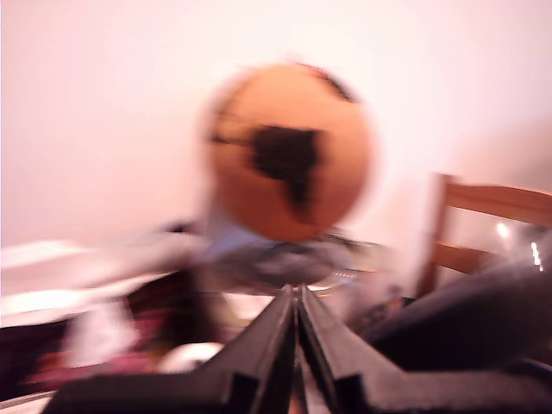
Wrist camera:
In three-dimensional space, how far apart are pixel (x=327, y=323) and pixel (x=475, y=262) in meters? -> 0.721 m or so.
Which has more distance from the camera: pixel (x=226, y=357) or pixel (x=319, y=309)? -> Pixel (x=319, y=309) is further away.
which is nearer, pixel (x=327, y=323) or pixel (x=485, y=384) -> That's pixel (x=485, y=384).
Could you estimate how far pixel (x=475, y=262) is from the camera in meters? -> Close to 0.725 m.
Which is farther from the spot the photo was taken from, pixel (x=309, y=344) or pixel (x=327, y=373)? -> The more distant is pixel (x=309, y=344).
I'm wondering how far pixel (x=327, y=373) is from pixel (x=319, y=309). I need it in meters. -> Best guess: 0.030 m.
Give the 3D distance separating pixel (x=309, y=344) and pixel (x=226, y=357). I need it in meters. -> The distance is about 0.025 m.
